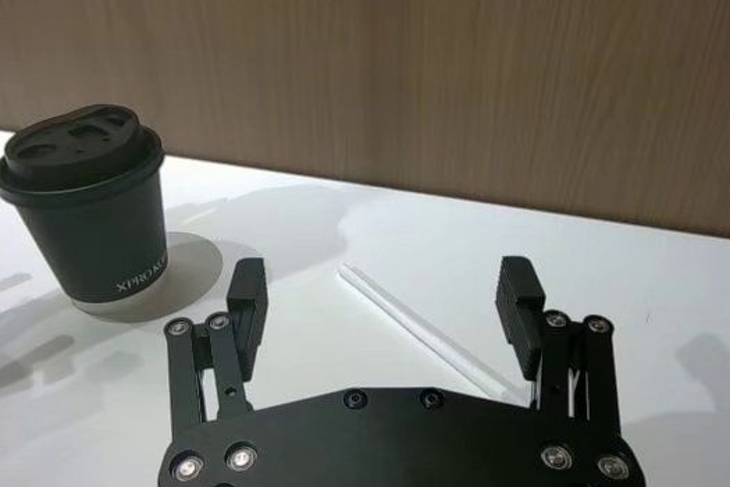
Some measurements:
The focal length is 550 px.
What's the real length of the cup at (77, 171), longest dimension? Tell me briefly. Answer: Lengthwise, the cup at (77, 171) comes in at around 4.5 in.
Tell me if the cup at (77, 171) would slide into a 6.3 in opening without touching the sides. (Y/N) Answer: Y
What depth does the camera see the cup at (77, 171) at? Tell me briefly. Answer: In this image, the depth of the cup at (77, 171) is roughly 11.1 in.
